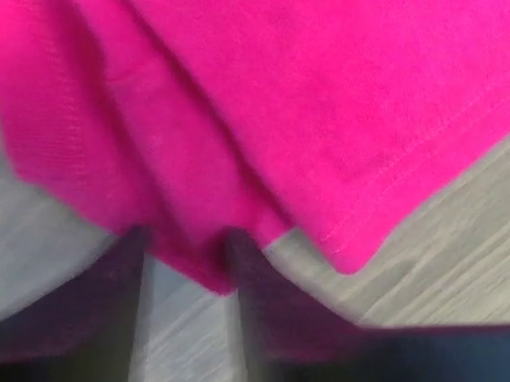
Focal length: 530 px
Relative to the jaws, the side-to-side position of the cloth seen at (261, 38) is 1.9cm right.
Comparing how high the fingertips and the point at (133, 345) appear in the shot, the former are higher.
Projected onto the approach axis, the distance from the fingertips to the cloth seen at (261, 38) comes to 2.8cm.
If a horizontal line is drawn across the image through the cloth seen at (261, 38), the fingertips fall below it.
